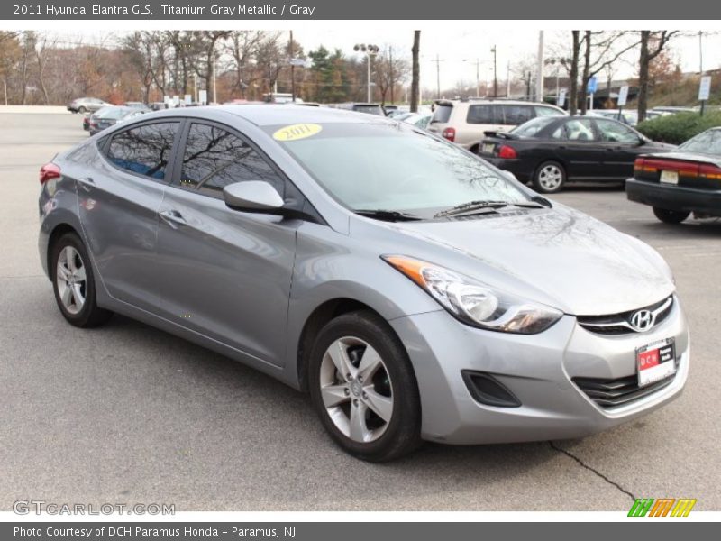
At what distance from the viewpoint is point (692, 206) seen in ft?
30.1

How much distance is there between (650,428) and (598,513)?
932 millimetres

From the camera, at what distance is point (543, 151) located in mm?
14023

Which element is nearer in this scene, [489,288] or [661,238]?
[489,288]

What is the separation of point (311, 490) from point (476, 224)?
4.94 feet

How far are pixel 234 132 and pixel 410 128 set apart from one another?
4.24 feet

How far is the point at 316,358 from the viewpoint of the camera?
350 centimetres

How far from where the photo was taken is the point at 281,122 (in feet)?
13.9

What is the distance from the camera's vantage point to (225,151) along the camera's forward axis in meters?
4.24

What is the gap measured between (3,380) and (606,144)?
12.5 metres

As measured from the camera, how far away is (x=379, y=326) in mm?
3199

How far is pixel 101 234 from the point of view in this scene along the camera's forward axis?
4.88m

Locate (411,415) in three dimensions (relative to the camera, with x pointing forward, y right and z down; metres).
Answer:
(3.12, 0.21, 0.61)

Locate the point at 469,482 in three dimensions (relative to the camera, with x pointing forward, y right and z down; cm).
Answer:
(321, 47, 92)

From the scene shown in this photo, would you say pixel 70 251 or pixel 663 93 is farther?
pixel 663 93

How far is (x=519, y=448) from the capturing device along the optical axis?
11.6 ft

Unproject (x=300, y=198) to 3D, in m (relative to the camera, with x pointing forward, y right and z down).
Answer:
(3.71, -0.30, -0.36)

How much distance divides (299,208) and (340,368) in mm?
835

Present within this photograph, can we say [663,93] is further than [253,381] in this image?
Yes

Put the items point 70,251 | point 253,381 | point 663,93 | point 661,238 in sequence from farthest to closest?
point 663,93 → point 661,238 → point 70,251 → point 253,381

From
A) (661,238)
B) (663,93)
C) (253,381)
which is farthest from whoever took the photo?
(663,93)

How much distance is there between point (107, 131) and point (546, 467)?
12.7 ft

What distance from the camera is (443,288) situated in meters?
3.08
